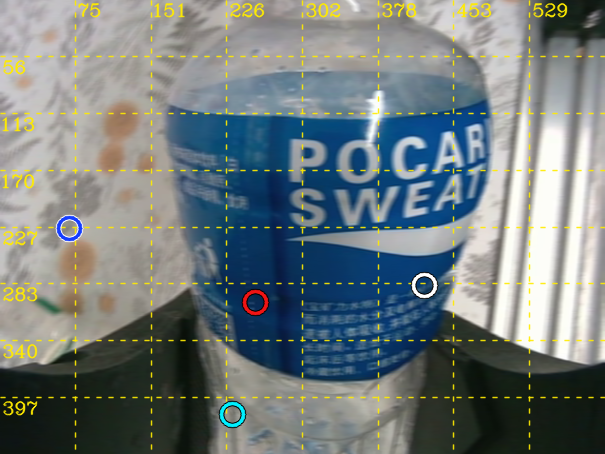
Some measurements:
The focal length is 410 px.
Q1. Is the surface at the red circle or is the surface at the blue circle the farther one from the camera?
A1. the surface at the blue circle

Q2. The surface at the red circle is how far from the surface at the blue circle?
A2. approx. 40.4 cm

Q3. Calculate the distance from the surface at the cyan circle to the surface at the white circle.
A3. approx. 5.6 cm

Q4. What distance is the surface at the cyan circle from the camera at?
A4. approx. 9.6 cm

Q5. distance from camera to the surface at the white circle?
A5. approx. 7.1 cm

